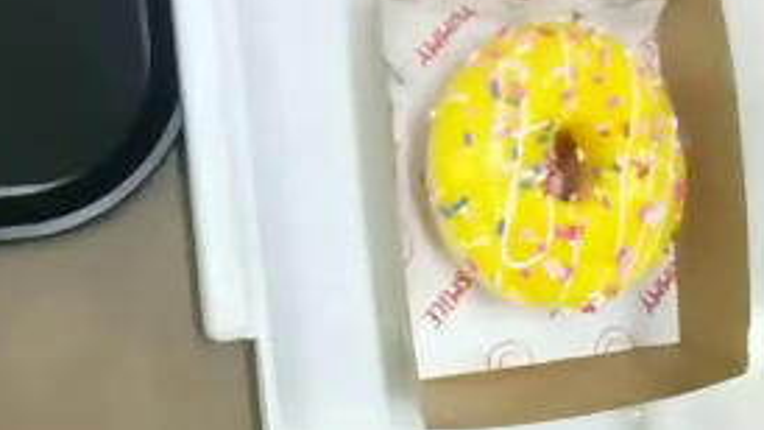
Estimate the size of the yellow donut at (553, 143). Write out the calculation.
True span ≈ 8.9 cm
Edges: (556, 23), (556, 305)
Span in pixels = 305 - 23 = 282 px
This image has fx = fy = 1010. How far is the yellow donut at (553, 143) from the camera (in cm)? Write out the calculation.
Depth = focal length × true span / span in pixels = 1010 × 8.9 / 282 = 31.9 cm
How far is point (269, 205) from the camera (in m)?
0.32
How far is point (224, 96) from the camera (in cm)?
29.3
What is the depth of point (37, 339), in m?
0.31
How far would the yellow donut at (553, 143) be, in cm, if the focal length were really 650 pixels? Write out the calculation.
Depth = focal length × true span / span in pixels = 650 × 8.9 / 282 = 20.5 cm
